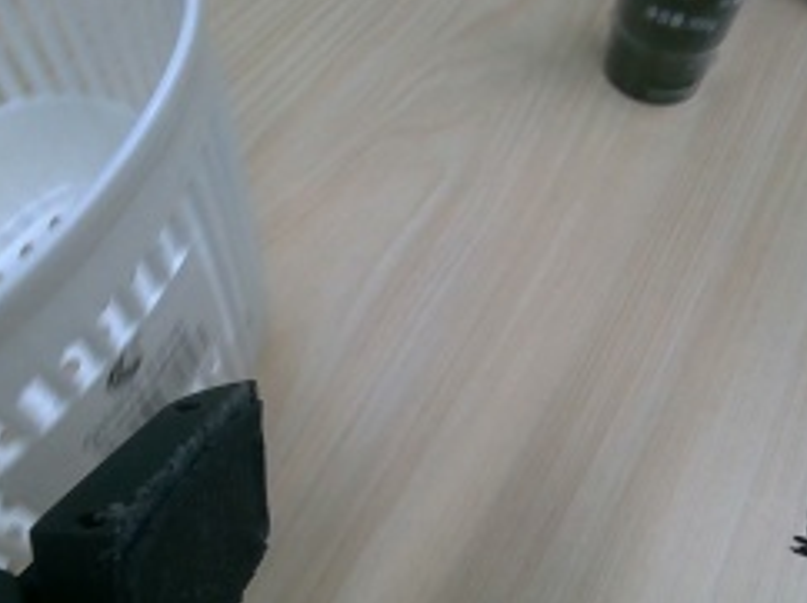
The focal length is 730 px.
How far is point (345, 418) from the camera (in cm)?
19.7
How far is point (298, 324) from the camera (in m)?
0.21
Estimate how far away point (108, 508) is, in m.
0.06
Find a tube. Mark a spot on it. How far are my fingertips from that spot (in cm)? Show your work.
Where the fingertips would meet: pixel (538, 421), depth: about 11.4 cm
Tube: pixel (671, 31), depth: about 23.6 cm
Forward = object depth - fingertip depth = 23.6 - 11.4 = 12.2 cm
Right of the fingertips: about 5.4 cm
Down from the fingertips: about -12.0 cm
Distance = sqrt(forward^2 + right^2 + down^2) = sqrt(12.2^2 + 5.4^2 + (-12.0)^2) = 17.9 cm
